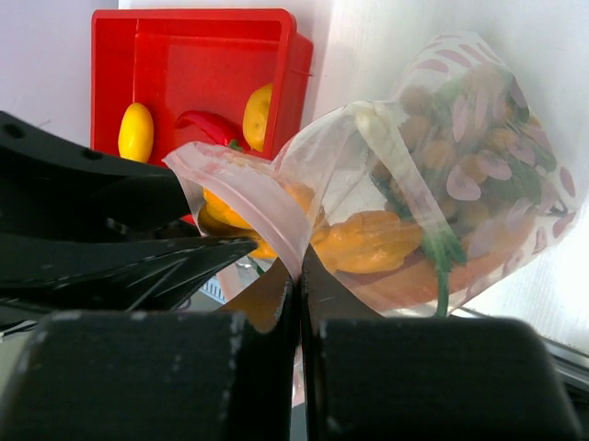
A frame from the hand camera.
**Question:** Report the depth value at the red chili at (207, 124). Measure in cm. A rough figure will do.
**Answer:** The camera is 53 cm from the red chili at (207, 124).

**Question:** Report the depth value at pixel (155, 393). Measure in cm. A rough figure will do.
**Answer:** The camera is 3 cm from pixel (155, 393).

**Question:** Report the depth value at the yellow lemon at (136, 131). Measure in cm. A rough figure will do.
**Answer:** The camera is 59 cm from the yellow lemon at (136, 131).

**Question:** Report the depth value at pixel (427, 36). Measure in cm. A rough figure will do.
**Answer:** The camera is 40 cm from pixel (427, 36).

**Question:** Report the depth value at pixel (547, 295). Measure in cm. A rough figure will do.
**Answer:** The camera is 36 cm from pixel (547, 295).

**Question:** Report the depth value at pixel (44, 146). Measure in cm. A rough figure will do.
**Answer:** The camera is 17 cm from pixel (44, 146).

